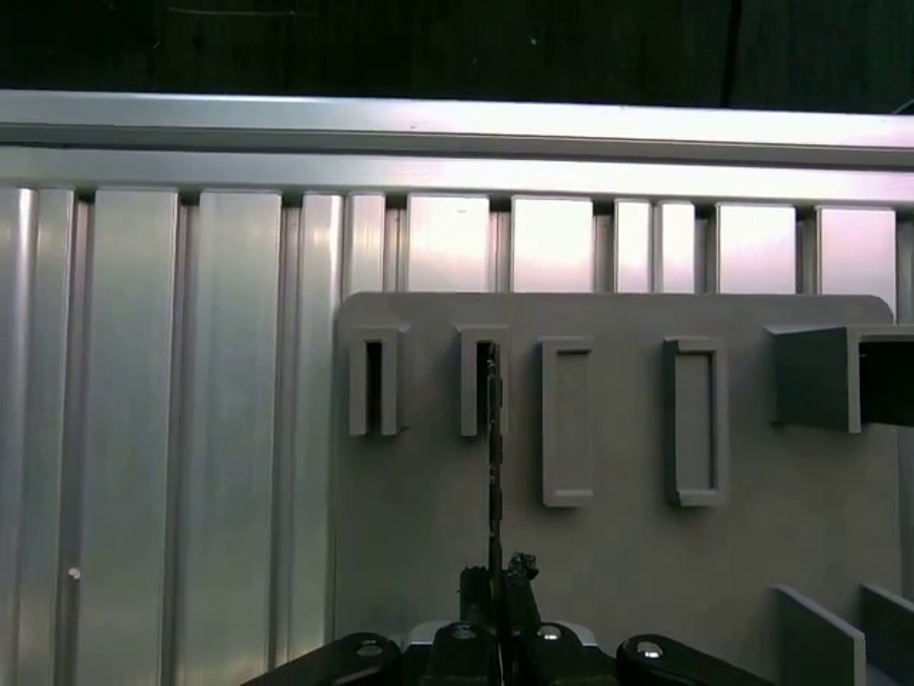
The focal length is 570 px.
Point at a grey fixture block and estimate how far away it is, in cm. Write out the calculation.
Pixel: (843, 378)
Endpoints: (842, 326), (842, 430)
Size in pixels = 430 − 326 = 104 px
Real size ≈ 3.2 cm
Distance = focal length × real size / size in pixels = 570 × 3.2 / 104 = 17.5 cm
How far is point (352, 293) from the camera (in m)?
0.212
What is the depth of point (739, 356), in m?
0.209
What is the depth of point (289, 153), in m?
0.214
